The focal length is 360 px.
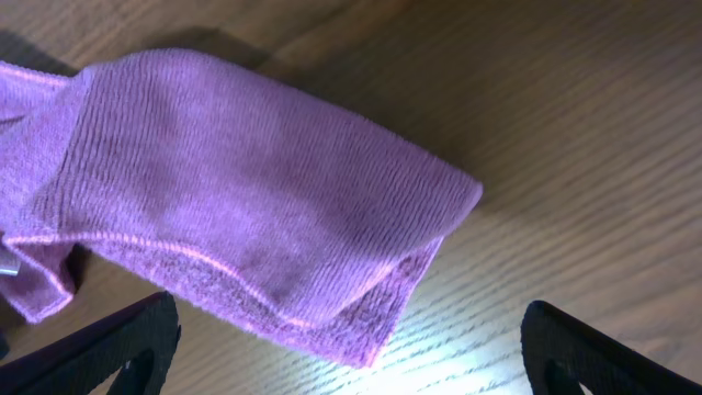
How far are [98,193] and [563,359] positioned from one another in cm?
15.5

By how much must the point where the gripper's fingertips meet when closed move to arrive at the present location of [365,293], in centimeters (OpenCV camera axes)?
(0.8, 0.6, 5.5)

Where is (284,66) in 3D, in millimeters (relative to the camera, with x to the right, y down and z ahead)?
(-31, -63, 172)

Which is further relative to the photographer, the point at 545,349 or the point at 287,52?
the point at 287,52

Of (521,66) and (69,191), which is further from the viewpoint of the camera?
(521,66)

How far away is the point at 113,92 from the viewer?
142 mm

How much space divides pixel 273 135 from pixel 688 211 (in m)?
0.175

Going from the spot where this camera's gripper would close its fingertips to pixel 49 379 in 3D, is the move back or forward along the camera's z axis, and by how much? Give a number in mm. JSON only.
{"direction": "back", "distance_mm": 38}

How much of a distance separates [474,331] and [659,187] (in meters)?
0.099

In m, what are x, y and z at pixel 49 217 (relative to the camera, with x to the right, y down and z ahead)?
(-0.102, 0.007, 0.121)

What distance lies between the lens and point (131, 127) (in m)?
0.143

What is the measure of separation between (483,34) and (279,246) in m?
0.129

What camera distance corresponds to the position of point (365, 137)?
0.469 feet

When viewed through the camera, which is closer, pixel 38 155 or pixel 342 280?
pixel 342 280

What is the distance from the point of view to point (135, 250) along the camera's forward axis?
0.173m

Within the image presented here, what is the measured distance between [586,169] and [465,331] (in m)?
0.088

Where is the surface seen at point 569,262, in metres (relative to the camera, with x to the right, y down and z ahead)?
(0.096, 0.029, 0.153)

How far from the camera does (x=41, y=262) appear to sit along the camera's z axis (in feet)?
0.534

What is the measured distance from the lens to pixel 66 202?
12.4cm

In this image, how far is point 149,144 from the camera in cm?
14.7

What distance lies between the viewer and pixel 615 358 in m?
0.064

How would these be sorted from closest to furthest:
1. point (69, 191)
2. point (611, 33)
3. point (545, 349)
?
point (545, 349)
point (69, 191)
point (611, 33)

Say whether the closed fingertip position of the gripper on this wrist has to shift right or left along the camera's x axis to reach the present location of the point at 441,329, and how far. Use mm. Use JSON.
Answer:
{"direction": "right", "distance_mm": 43}

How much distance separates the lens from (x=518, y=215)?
156 mm

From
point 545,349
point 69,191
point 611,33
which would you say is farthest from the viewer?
point 611,33

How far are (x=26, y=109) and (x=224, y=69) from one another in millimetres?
120

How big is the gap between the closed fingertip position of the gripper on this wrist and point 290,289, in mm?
52
